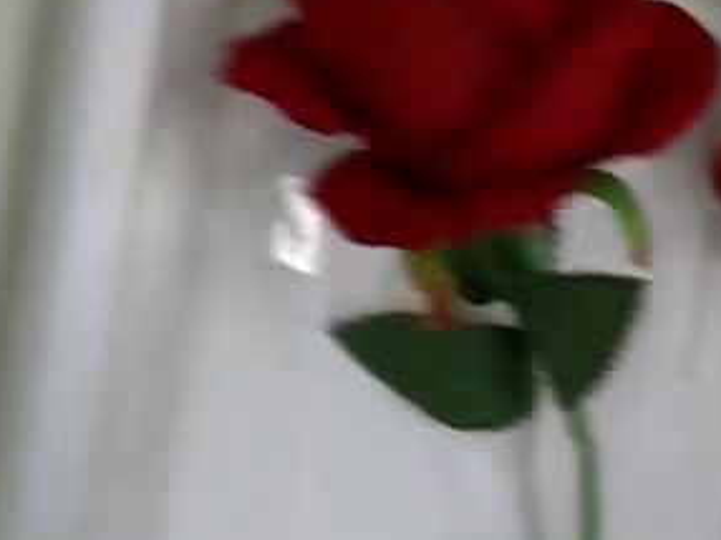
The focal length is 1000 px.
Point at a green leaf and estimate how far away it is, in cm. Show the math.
Position in the image: (465, 374)
Edges: (360, 362), (532, 384)
Span in the image = √((532 - 360)² + (384 - 362)²) = 173 px
True span ≈ 4.5 cm
Depth = focal length × true span / span in the image = 1000 × 4.5 / 173 = 26.0 cm
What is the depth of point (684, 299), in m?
0.29
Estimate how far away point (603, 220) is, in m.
0.28
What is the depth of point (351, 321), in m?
0.24
